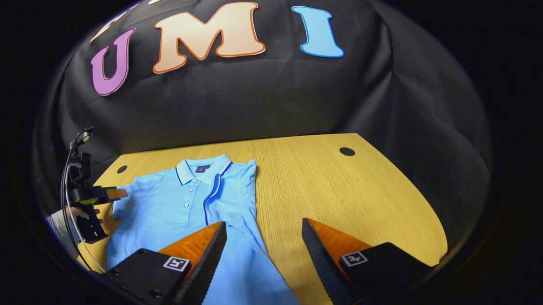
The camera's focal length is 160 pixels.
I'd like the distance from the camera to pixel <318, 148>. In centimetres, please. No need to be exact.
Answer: about 48 centimetres
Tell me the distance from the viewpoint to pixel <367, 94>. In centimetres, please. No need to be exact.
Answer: about 52 centimetres
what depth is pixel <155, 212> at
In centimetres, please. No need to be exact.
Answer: about 25 centimetres
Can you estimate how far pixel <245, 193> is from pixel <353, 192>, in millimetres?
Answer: about 245 millimetres
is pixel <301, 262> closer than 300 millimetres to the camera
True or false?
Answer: true
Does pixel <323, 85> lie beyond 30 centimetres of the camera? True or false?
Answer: true
